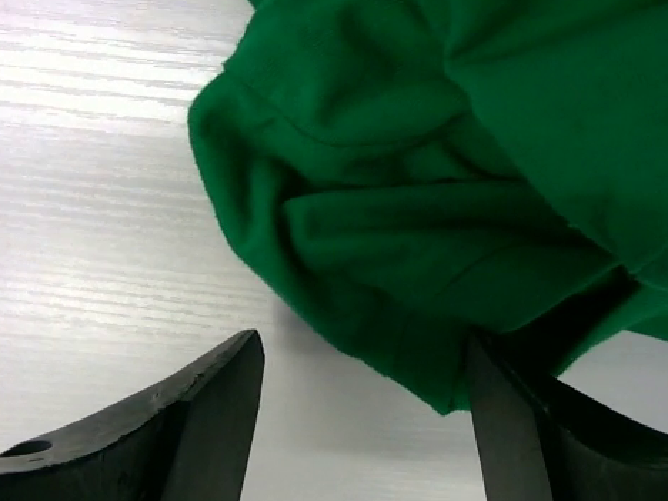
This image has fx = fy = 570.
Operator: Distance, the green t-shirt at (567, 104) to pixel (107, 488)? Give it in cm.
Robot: Around 8.7 centimetres.
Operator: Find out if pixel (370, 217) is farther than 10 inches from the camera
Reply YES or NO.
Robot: NO.
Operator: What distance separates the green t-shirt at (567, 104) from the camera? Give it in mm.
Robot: Approximately 91 millimetres.
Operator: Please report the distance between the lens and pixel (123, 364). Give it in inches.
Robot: The depth is 7.0 inches.
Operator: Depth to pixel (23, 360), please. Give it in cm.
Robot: Pixel (23, 360) sits about 18.2 centimetres away.
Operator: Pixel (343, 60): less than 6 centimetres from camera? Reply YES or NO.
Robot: NO.
